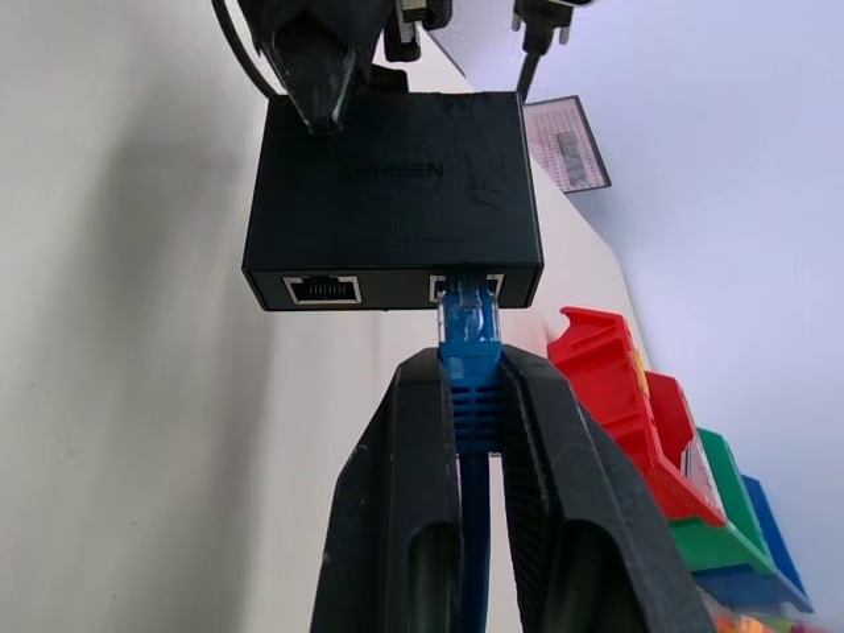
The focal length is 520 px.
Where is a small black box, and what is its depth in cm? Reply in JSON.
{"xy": [402, 201], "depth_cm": 11.2}
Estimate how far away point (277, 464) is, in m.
0.203
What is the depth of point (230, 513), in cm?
17.9
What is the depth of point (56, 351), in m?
0.157
